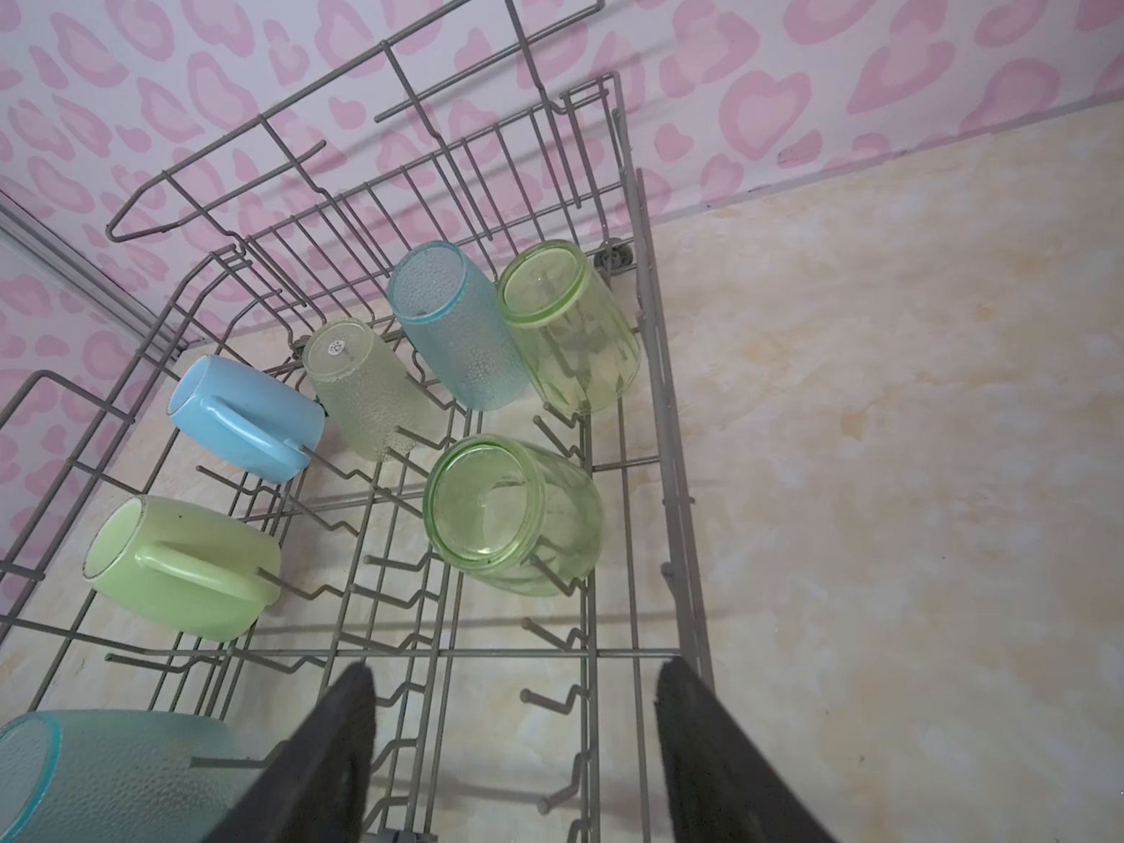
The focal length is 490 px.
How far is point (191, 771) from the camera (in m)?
0.300
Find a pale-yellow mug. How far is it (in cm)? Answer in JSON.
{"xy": [180, 571], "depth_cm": 32.0}
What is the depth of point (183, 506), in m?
0.358
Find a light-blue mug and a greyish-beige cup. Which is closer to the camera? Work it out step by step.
Light-blue mug: pixel (244, 417), depth ≈ 40.5 cm
Greyish-beige cup: pixel (356, 389), depth ≈ 35.1 cm
Comparison: 35.1 < 40.5
Closer to the camera: greyish-beige cup
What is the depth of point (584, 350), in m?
0.306
